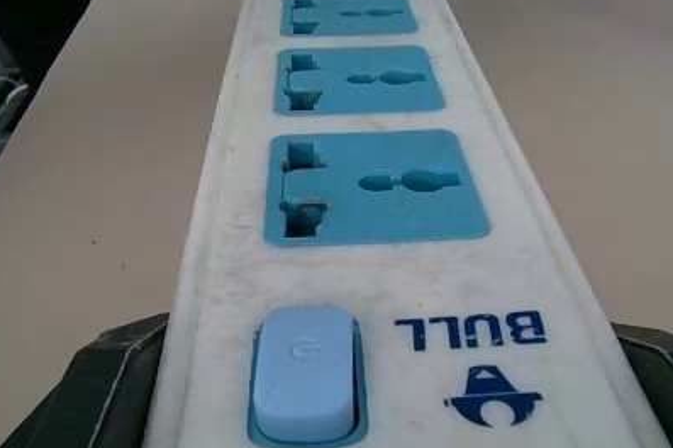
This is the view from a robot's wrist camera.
If a push sent the blue switch sliding away from the power strip, which direction would it head from the camera's viewpoint, left or right?
Left.
Scanning the image column by column from left to right, which do you reach first, the power strip or the blue switch?
The blue switch.
